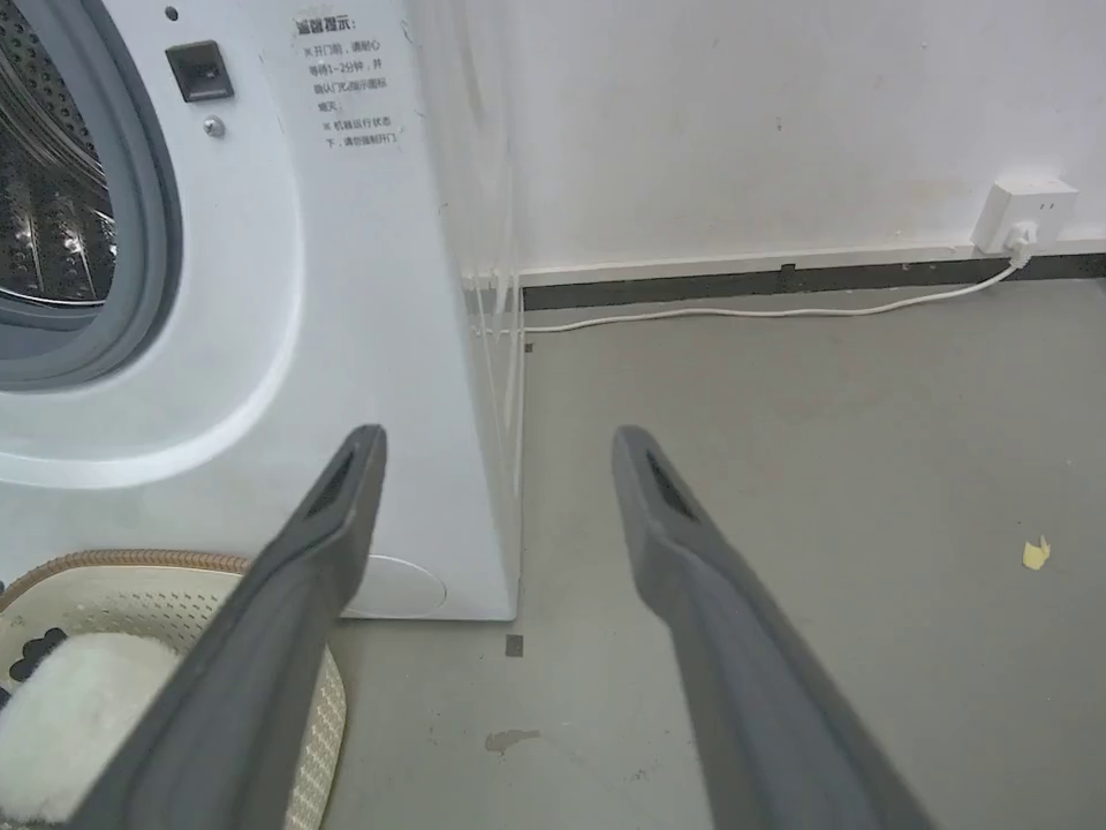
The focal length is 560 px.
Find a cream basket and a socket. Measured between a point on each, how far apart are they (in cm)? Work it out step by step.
Cream basket: at (137, 591), depth: about 49.2 cm
Socket: at (1028, 200), depth: about 71.3 cm
Offset in the image plane: about 111.8 cm
Depth offset = 71.3 - 49.2 = 22.1 cm
Straight-line distance = sqrt(offset in the image plane^2 + depth offset^2) = sqrt(111.8^2 + 22.1^2) = 114.0 cm
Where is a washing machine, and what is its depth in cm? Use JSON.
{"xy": [133, 223], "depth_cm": 28.3}
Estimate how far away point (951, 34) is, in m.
0.61
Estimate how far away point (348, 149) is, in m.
0.23
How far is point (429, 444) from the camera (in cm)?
35.4
